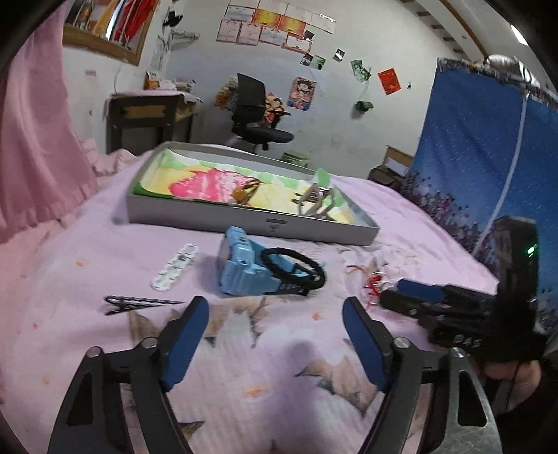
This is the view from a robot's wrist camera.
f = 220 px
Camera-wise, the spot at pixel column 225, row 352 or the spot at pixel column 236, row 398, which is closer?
The spot at pixel column 236, row 398
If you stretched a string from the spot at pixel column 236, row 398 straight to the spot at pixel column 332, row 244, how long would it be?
9.3 inches
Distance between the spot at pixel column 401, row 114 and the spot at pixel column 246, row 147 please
84.5 inches
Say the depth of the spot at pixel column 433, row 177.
43.6 inches
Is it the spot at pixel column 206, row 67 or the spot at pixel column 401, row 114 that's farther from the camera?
The spot at pixel column 401, row 114
